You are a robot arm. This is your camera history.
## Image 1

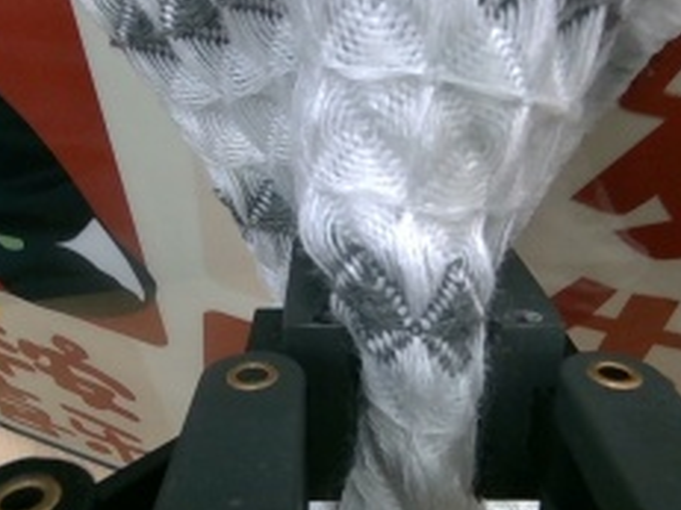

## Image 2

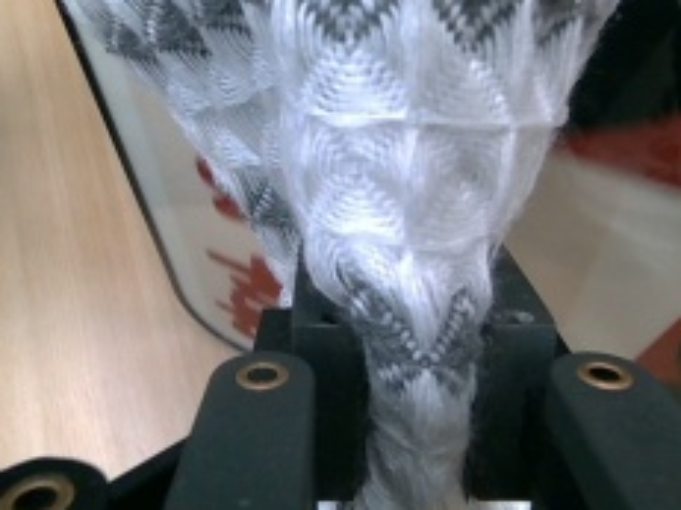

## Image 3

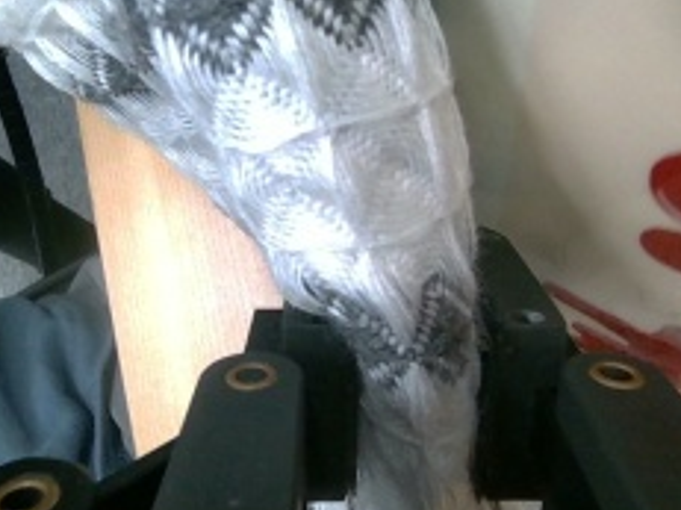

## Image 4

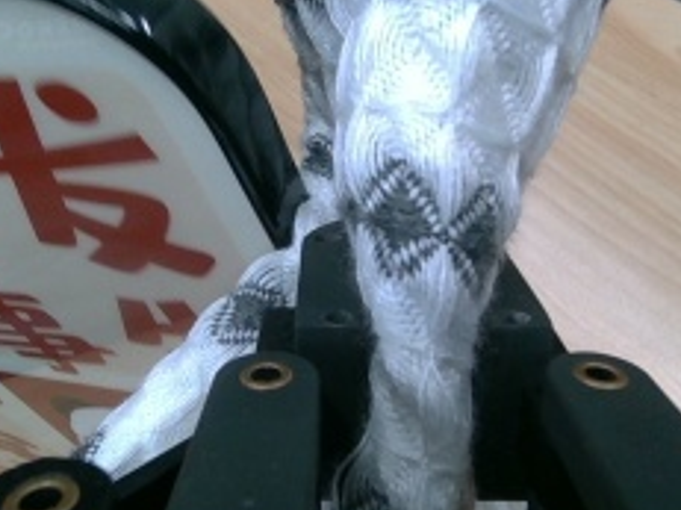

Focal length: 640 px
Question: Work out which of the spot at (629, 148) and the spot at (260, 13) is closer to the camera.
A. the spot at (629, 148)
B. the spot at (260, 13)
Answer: A

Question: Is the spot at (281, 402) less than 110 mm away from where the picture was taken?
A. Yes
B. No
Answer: A

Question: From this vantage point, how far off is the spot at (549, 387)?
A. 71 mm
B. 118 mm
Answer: A

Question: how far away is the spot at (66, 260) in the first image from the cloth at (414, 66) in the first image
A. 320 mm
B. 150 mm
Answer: B

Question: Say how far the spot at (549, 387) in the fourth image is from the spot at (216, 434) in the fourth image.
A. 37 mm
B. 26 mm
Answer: A

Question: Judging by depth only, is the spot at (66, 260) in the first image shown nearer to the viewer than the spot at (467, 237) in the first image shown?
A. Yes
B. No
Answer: B

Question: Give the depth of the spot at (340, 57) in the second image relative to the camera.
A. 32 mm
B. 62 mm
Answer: B

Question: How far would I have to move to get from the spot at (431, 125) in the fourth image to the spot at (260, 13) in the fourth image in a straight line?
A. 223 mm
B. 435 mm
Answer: B

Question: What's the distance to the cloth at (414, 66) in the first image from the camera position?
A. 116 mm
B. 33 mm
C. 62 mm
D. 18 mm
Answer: C

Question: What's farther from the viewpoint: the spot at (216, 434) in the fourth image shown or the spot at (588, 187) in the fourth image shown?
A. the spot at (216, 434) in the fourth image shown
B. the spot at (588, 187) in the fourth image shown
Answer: B

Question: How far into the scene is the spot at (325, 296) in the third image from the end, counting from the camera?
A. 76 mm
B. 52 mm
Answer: A

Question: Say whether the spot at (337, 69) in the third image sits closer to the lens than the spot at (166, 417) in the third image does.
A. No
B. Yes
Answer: B

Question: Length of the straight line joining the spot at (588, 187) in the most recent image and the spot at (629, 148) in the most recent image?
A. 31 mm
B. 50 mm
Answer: A

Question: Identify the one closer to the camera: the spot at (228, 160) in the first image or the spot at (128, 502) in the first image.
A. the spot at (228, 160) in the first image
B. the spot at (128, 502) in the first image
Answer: B

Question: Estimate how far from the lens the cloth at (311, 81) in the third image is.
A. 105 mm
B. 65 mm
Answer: B

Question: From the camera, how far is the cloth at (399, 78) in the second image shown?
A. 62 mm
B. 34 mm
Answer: A

